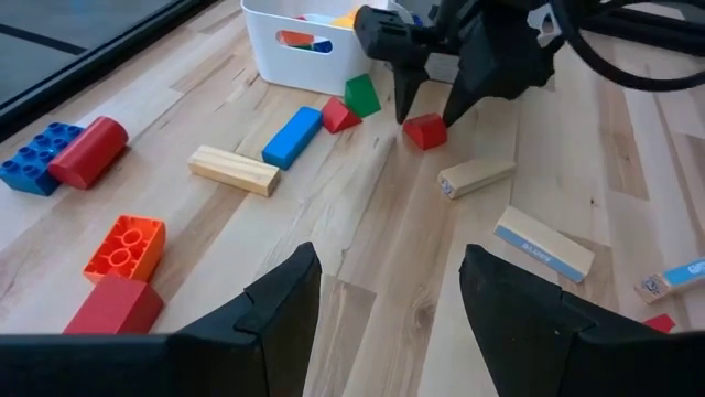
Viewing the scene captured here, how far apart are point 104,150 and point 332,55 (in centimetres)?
22.6

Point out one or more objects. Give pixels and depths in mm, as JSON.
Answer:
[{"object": "blue bar", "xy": [293, 135], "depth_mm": 337}, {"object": "red wedge", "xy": [338, 114], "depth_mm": 361}, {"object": "white tub", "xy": [303, 44], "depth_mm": 380}, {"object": "green block", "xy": [360, 94], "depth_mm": 380}]

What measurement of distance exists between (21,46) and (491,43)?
267.4 cm

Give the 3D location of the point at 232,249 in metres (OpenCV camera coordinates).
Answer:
(-0.094, 0.037, 0.273)

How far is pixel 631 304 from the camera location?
273 millimetres

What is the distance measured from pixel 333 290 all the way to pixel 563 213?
22.3 centimetres

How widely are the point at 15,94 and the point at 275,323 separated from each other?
1.409 feet

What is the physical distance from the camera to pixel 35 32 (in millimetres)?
2050

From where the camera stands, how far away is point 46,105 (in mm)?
348

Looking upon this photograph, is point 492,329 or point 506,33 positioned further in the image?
point 506,33

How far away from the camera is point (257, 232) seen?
28.5 cm

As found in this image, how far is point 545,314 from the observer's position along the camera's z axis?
0.212ft

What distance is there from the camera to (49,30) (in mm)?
2078

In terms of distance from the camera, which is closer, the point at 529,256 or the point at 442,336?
the point at 442,336

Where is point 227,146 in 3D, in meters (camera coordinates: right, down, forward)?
(-0.123, -0.053, 0.342)

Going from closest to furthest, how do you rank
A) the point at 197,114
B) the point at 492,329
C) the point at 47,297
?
the point at 492,329 < the point at 47,297 < the point at 197,114

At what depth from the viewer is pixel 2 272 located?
0.25 m

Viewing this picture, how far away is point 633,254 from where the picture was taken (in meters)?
0.30
